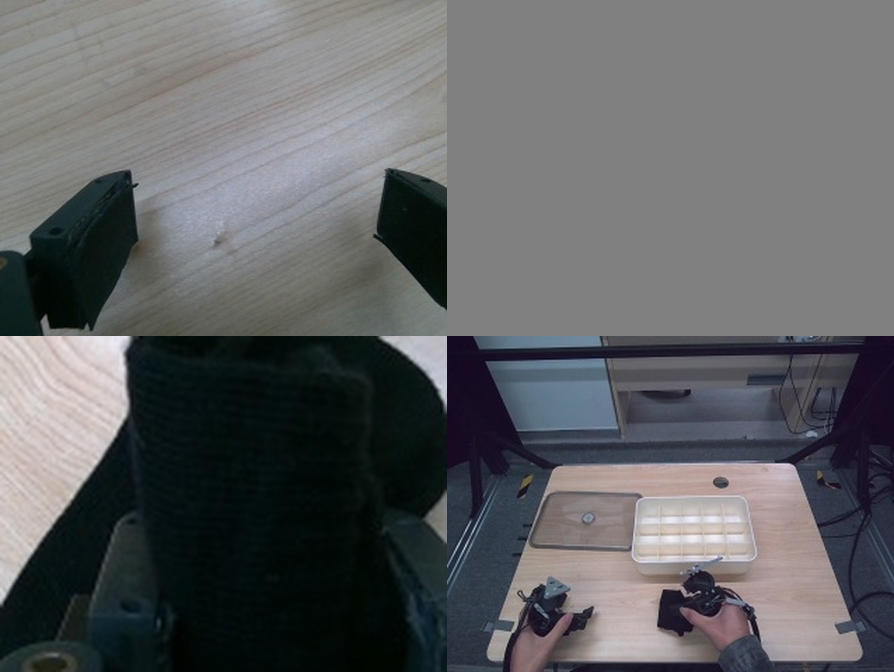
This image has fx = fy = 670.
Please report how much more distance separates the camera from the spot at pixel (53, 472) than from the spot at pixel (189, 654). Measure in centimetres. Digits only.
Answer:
7.9
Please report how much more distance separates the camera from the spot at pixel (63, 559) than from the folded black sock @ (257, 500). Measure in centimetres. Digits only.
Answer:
5.1
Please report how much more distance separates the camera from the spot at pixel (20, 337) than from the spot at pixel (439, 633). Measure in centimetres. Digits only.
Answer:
9.7
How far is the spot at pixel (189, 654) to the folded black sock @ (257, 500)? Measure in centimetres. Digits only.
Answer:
2.0
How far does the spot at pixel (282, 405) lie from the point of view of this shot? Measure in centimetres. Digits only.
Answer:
6.8
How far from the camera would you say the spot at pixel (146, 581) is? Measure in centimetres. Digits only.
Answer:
8.0
